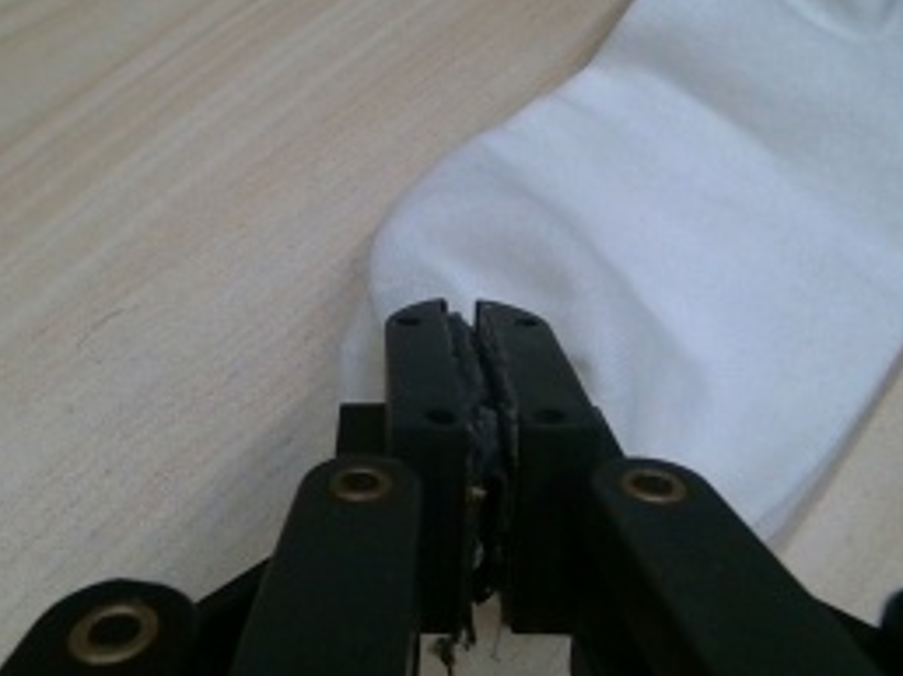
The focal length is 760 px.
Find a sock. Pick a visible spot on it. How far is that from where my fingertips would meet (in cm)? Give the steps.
Where the fingertips would meet: pixel (460, 380), depth ≈ 11.4 cm
Sock: pixel (775, 173), depth ≈ 14.1 cm
Forward = object depth − fingertip depth = 14.1 − 11.4 = 2.7 cm
Right of the fingertips ≈ 6.1 cm
Down from the fingertips ≈ -3.7 cm
Total distance = √(forward² + right² + down²) = √(2.7² + 6.1² + (-3.7)²) = 7.6 cm
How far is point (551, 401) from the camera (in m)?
0.080
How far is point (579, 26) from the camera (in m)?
0.174
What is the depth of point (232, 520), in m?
0.119
